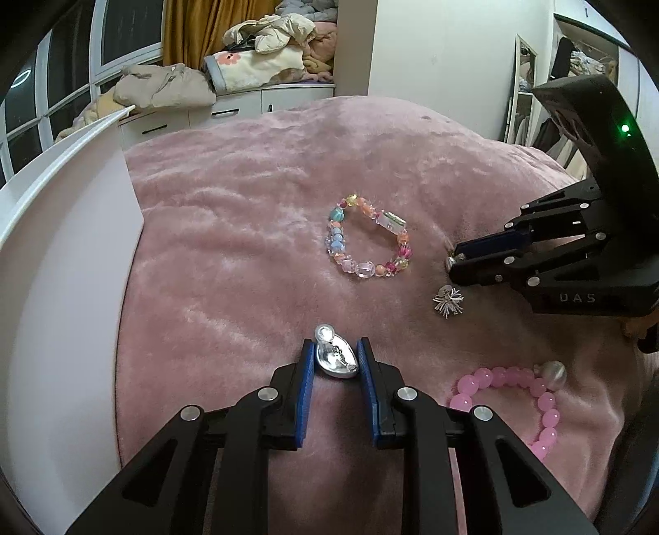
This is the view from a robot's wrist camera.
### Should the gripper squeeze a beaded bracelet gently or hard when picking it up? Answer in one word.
Gently

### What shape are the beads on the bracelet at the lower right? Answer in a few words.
Round, like small balls

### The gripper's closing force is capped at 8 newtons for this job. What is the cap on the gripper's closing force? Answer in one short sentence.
The closing force is capped at 8 newtons.

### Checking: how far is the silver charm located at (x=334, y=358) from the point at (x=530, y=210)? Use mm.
175 mm

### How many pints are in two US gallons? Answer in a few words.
Sixteen US pints

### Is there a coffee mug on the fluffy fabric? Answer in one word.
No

